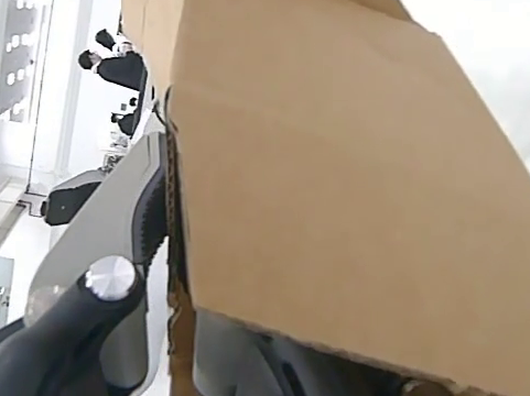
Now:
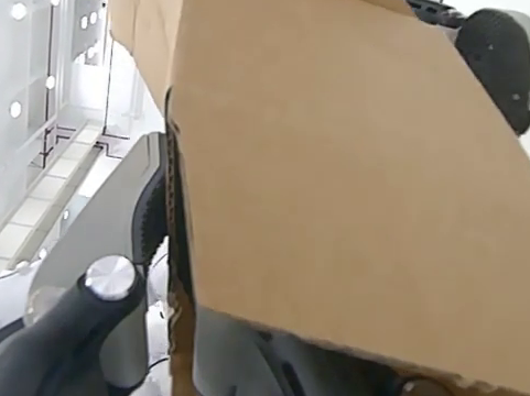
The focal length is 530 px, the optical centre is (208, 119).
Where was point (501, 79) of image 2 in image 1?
hidden
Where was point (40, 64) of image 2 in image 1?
out of view
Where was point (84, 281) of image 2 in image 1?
on the gripper
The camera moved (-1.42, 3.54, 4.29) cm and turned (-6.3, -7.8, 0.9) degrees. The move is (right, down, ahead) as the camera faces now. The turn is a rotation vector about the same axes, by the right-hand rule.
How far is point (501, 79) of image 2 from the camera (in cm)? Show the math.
Match in image 1: hidden, so can't triangulate
Depth by eye ≈ 16.6 cm
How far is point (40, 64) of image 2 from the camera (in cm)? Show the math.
Match in image 1: out of view, so can't triangulate
Depth by eye ≈ 671.5 cm
